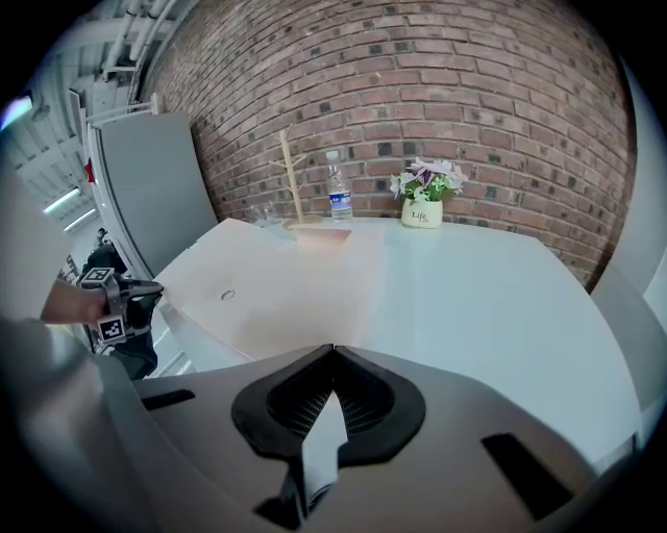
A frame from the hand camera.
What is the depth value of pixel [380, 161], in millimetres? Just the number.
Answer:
444
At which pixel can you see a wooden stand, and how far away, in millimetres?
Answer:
[292, 176], 497 mm
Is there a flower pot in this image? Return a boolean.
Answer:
True
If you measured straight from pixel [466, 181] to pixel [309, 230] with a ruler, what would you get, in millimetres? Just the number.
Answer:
510
